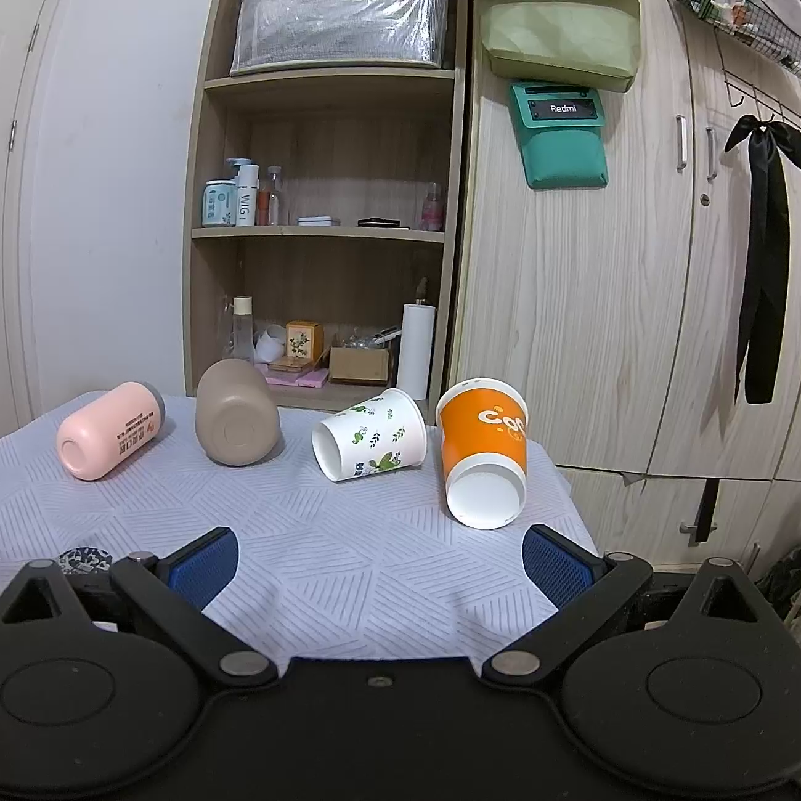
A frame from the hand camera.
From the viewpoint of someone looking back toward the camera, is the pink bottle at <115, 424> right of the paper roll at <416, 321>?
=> Yes
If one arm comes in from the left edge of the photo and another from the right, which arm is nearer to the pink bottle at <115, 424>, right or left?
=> Left
